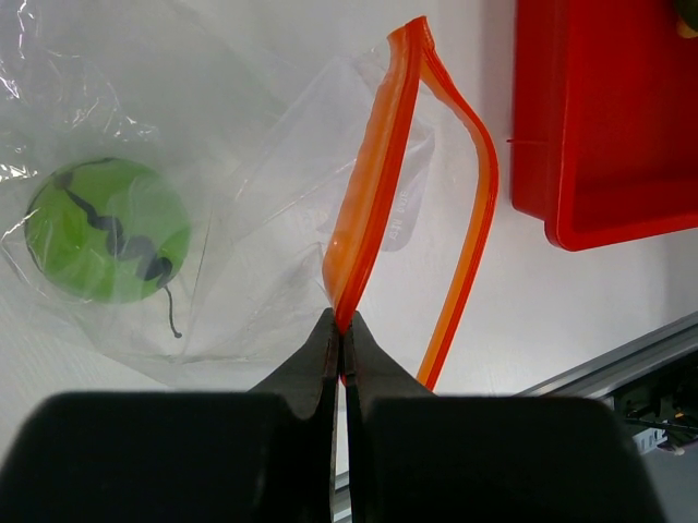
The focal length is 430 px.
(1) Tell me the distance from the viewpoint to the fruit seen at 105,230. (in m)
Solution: 0.262 m
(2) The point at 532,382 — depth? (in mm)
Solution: 432 mm
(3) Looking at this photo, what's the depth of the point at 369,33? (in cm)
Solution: 29.1 cm
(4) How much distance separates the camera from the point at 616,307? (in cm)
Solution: 43.2 cm
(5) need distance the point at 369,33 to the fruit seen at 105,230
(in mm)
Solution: 217 mm
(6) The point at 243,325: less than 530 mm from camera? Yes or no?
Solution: yes
